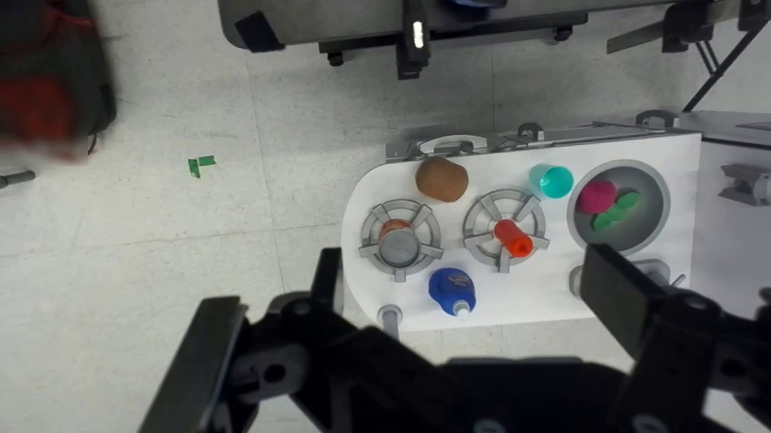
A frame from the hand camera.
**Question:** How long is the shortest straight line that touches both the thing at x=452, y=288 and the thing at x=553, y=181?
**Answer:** 175 mm

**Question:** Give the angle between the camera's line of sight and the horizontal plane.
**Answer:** 75°

